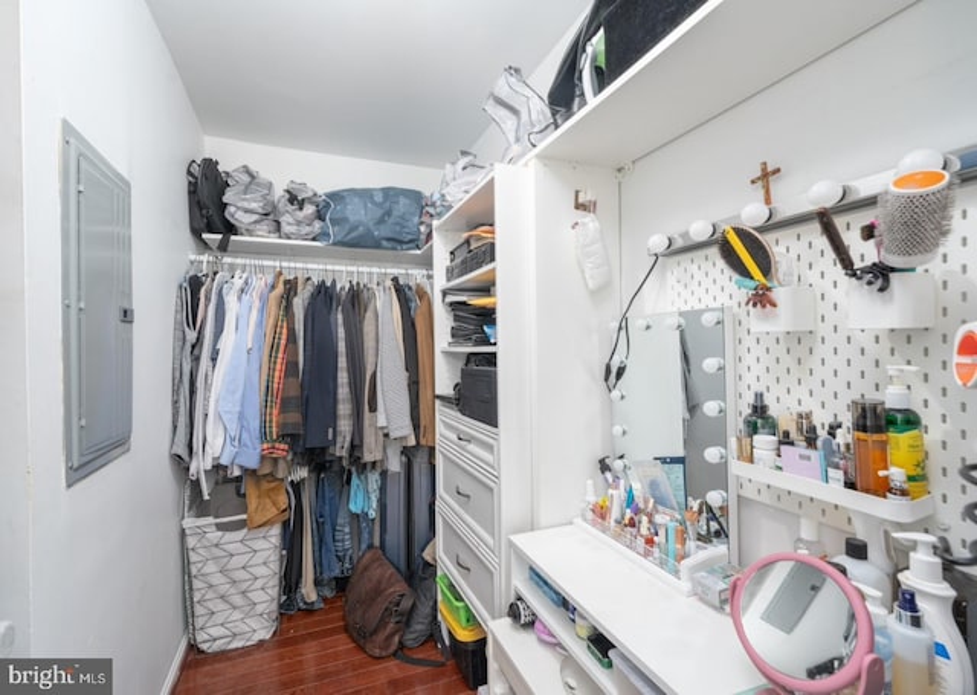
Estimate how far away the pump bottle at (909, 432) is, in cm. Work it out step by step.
Endpoints: (899, 365), (910, 498)
Physical size ~ 20.6 cm
Size in pixels = sqrt((910 - 899)**2 + (498 - 365)**2) = 133 px
Focal length ~ 410 px
Depth = focal length * physical size / size in pixels = 410 * 20.6 / 133 = 63.5 cm
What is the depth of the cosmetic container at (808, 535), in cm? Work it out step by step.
Endpoints: (810, 519), (810, 555)
Physical size ~ 6.9 cm
Size in pixels = 555 - 519 = 36 px
Depth = focal length * physical size / size in pixels = 410 * 6.9 / 36 = 78.6 cm
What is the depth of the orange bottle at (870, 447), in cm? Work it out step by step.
Endpoints: (869, 398), (872, 495)
Physical size ~ 15.4 cm
Size in pixels = sqrt((872 - 869)**2 + (495 - 398)**2) = 97 px
Depth = focal length * physical size / size in pixels = 410 * 15.4 / 97 = 65.1 cm
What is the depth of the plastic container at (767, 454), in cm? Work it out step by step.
Endpoints: (766, 434), (766, 468)
Physical size ~ 6.6 cm
Size in pixels = 468 - 434 = 34 px
Depth = focal length * physical size / size in pixels = 410 * 6.6 / 34 = 79.6 cm
